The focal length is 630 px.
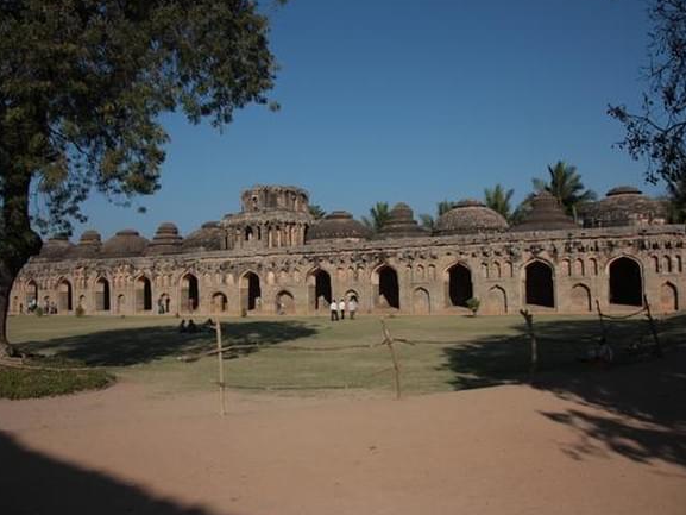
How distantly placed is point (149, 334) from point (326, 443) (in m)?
17.1

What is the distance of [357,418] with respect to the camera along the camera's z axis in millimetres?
7803

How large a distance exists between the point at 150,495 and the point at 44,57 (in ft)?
26.3

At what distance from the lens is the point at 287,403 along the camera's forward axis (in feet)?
29.9

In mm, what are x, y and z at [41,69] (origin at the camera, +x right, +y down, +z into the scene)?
(-5029, -3127, 10516)

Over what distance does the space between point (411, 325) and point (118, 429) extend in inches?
661

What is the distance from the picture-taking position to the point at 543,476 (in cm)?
554

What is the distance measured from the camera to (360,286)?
32.2 m

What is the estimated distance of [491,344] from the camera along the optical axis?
16263mm

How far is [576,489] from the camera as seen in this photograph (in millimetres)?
5201

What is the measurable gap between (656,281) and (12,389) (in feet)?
81.7

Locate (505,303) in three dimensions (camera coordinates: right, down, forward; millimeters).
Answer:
(7492, 2137, 29132)

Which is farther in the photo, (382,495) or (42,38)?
(42,38)

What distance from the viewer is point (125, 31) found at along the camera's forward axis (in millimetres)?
11412

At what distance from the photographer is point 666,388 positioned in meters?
9.20

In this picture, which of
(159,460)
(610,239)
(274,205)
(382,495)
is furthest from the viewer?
(274,205)

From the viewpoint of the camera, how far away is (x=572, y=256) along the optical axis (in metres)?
28.1

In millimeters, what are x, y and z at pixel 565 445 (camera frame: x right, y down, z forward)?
(2285, 1931, 6504)

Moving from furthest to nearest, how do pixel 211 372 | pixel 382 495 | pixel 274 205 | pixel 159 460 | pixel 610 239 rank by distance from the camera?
pixel 274 205 → pixel 610 239 → pixel 211 372 → pixel 159 460 → pixel 382 495

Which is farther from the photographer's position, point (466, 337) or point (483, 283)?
point (483, 283)

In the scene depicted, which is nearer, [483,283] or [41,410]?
[41,410]

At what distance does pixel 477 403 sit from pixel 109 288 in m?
36.3

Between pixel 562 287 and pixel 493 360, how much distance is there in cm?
1655
